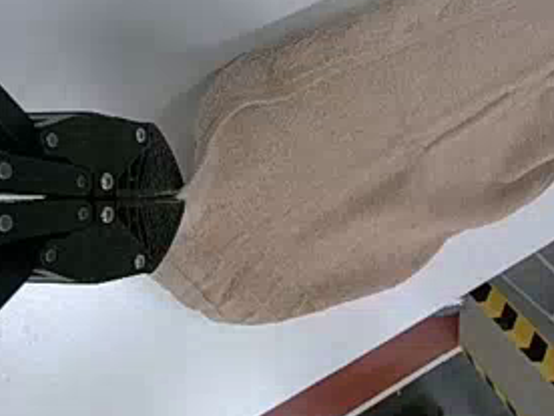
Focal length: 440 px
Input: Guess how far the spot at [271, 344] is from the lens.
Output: That's 44.7 centimetres.
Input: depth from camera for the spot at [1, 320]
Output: The spot at [1, 320] sits about 30.6 centimetres away.
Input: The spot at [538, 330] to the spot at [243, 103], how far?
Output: My estimate is 216.9 centimetres.
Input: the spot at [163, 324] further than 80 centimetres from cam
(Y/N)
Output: N
